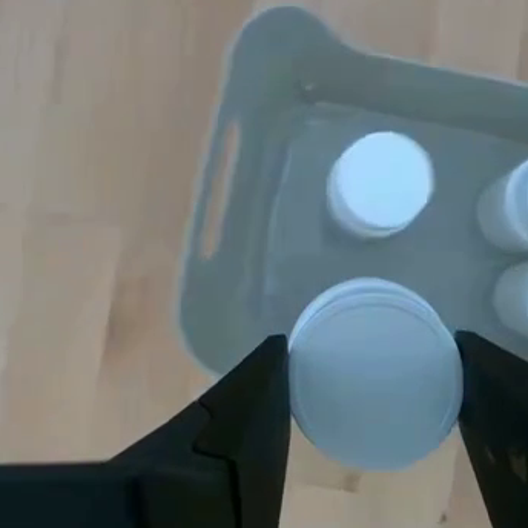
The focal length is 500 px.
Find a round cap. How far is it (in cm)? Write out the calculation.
Position in the image: (373, 350)
Opposite edges: (376, 278), (376, 468)
Size in the image = 468 - 278 = 190 px
True size ≈ 4.0 cm
Distance from the camera = focal length · true size / size in the image = 500 · 4.0 / 190 = 10.5 cm
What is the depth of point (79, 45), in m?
0.27
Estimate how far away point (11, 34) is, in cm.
27.0
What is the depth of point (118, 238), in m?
0.27
